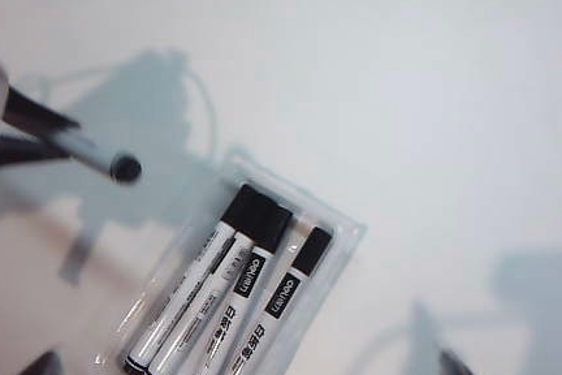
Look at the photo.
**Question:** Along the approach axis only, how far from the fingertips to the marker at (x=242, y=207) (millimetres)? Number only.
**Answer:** 259

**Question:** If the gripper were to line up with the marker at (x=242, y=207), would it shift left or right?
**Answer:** left

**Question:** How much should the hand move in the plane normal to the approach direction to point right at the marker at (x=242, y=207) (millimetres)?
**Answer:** left by 40, down by 188

